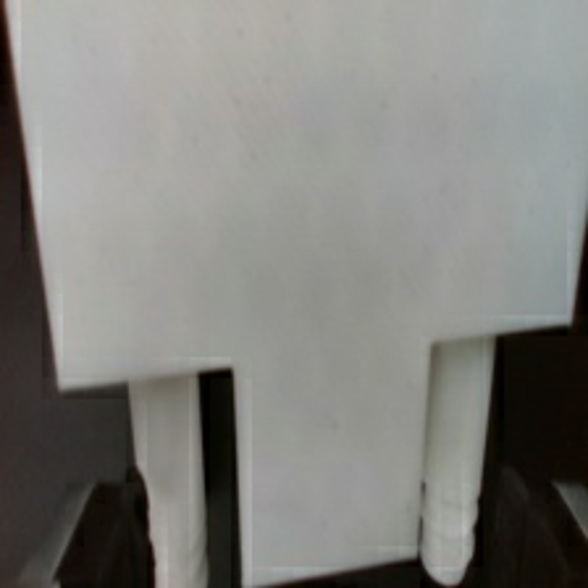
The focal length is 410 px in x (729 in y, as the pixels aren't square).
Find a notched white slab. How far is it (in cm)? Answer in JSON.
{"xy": [290, 185], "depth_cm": 7.6}
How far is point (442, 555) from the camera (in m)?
0.107
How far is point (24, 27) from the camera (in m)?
0.064
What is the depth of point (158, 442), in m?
0.081
